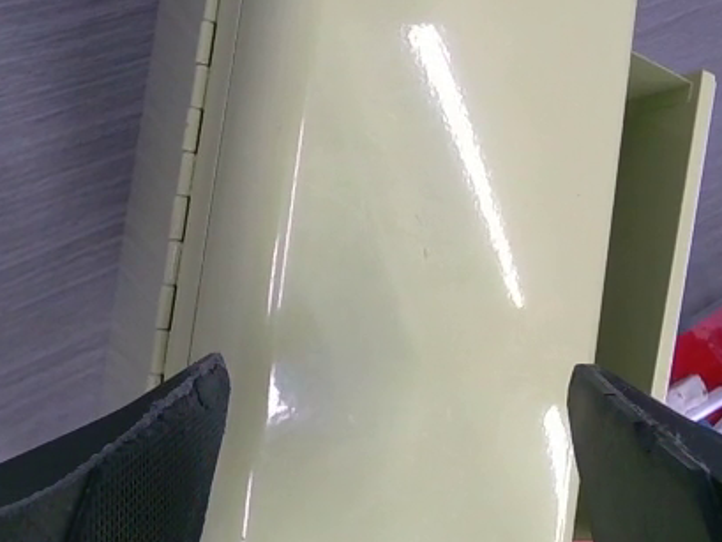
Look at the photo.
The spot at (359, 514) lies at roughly 0.196 metres from the camera.
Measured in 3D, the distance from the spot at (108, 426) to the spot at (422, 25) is 0.145 metres.
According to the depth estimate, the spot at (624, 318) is 0.348 metres from the camera.
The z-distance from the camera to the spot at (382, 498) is 0.199 metres.
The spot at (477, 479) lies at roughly 0.216 metres from the camera.
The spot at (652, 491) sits 0.097 metres from the camera.
